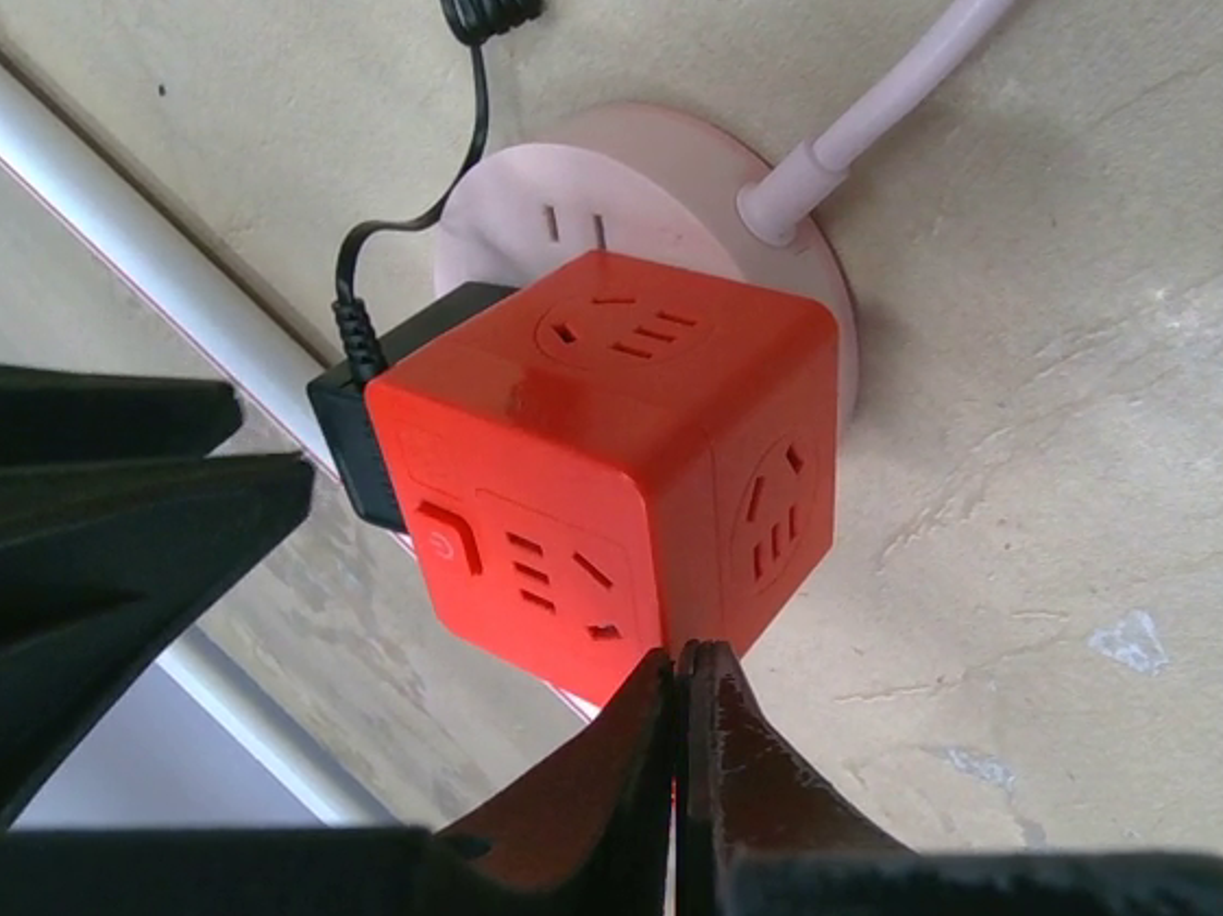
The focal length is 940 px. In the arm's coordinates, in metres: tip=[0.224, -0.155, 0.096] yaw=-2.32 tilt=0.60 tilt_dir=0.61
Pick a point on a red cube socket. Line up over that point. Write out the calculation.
Red cube socket: at (609, 426)
Where the gripper would land: (755, 589)
Gap right in the picture ~ -0.016 m
Gap up in the picture ~ 0.035 m
Picture right, in the arm's axes = (cos(yaw), sin(yaw)) = (cos(-2.32), sin(-2.32)) = (-0.681, -0.732)
Picture up, in the arm's axes = (-sin(yaw), cos(yaw)) = (0.732, -0.681)
Move = gap right * picture right + gap up * picture up = -0.016 * (-0.681, -0.732) + 0.035 * (0.732, -0.681) = (0.037, -0.012) m
Goal = tip + move = (0.224, -0.155) + (0.037, -0.012) = (0.261, -0.167) m
Distance to move = sqrt(0.037**2 + (-0.012)**2) = 0.039 m
Lined up already (within 0.02 m)? 0.039 >= 0.02, so no
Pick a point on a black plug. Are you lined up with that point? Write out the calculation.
Black plug: at (338, 393)
Where the gripper would land: (755, 589)
Gap right in the picture ~ -0.080 m
Gap up in the picture ~ 0.018 m
Picture right, in the arm's axes = (cos(yaw), sin(yaw)) = (cos(-2.32), sin(-2.32)) = (-0.681, -0.732)
Picture up, in the arm's axes = (-sin(yaw), cos(yaw)) = (0.732, -0.681)
Move = gap right * picture right + gap up * picture up = -0.080 * (-0.681, -0.732) + 0.018 * (0.732, -0.681) = (0.068, 0.046) m
Goal = tip + move = (0.224, -0.155) + (0.068, 0.046) = (0.292, -0.109) m
Distance to move = sqrt(0.068**2 + 0.046**2) = 0.082 m
Lined up (within 0.02 m)? 0.082 >= 0.02, so no
